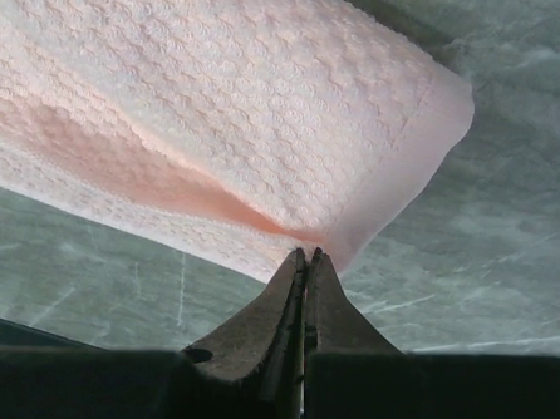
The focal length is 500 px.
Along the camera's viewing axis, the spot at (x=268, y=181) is 15 cm out.
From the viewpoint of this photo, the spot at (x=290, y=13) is 11 cm away.
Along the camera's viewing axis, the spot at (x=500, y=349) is 23 cm out.
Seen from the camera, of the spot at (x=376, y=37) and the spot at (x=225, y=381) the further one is the spot at (x=376, y=37).
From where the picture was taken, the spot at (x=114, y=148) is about 16 cm away.
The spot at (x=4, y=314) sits 34 cm from the camera.
